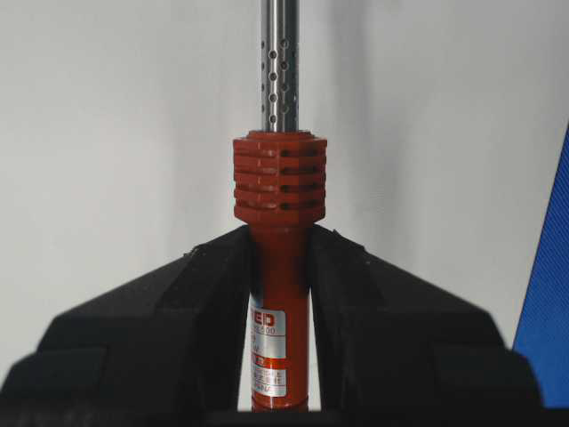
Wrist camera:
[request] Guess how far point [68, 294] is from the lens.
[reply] Somewhere near 223 millimetres.
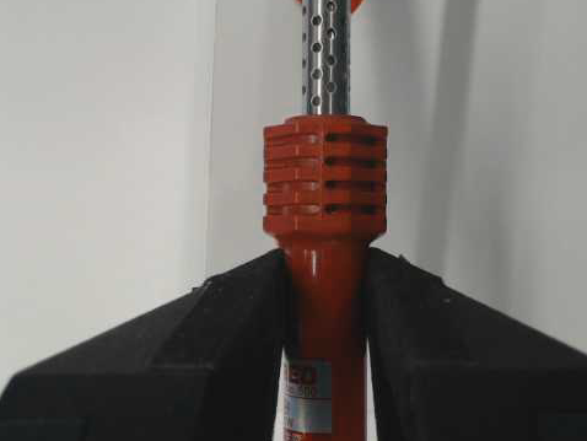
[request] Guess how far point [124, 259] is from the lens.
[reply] Somewhere near 222 millimetres.
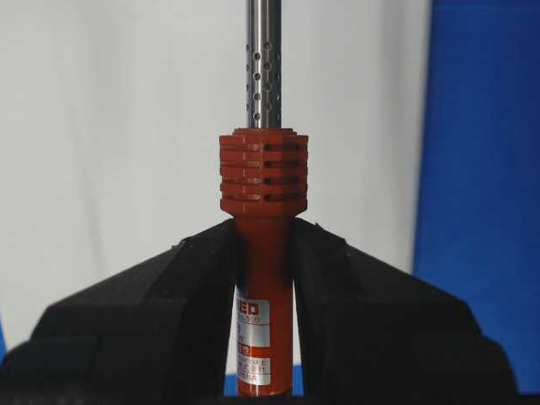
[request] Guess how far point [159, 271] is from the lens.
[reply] Somewhere near 103 millimetres.
